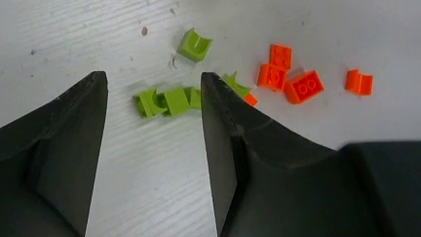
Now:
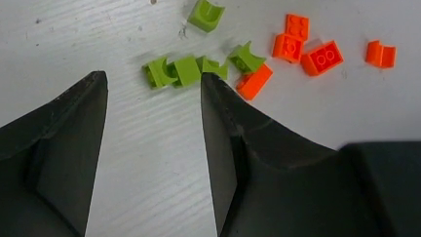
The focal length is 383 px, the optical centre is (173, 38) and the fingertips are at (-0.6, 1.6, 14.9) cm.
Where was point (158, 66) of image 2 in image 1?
[148, 97]
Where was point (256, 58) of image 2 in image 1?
[242, 87]
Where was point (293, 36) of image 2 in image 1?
[277, 66]
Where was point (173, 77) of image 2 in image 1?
[163, 107]
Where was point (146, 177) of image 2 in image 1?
[136, 203]
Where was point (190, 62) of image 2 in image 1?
[179, 93]
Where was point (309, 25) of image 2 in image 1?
[292, 55]
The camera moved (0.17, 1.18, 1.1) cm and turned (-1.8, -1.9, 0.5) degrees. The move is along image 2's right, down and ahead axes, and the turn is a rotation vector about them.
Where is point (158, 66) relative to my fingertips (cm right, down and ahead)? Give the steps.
Match in image 1: (148, 97)
Lens distortion: small
Without the rotation = (148, 97) rotated by (1.8, 1.9, -0.5) degrees = (161, 85)
Shift in y = 85 - 66 = 19 px
Pixels from centre = 85 - 38 = 47 px
Depth = (focal length × move down - pixels from centre × move ahead) / shift = (383 × 1.18 - 47 × 1.1) / 19 = (451.94 - 51.7) / 19 = 400.24 / 19 = 21.1 cm
Right of the camera = (x - centre x) × depth / focal length = (158 - 173) × 21.1 / 383 = -0.8 cm
Down from the camera = (y - centre y) × depth / focal length = (66 - 38) × 21.1 / 383 = 1.5 cm
From the fingertips = (right, down, depth) - fingertips = (-0.8, 1.5, 21.1) - (-0.6, 1.6, 14.9) = (-0.2, -0.1, 6.2) cm
If I closed now, would that point be between the fingertips? no
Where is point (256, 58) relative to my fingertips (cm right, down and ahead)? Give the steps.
Match in image 1: (242, 87)
Lens distortion: small, but the shift is too small to rely on once the turn is undone
Estimated depth ≈ 23.4 cm
Right of the camera = (x - centre x) × depth / focal length = (256 - 173) × 23.4 / 383 = 5.1 cm
Down from the camera = (y - centre y) × depth / focal length = (58 - 38) × 23.4 / 383 = 1.2 cm
From the fingertips = (right, down, depth) - fingertips = (5.1, 1.2, 23.4) - (-0.6, 1.6, 14.9) = (5.7, -0.4, 8.5) cm
If I closed now, would that point be between the fingertips? no
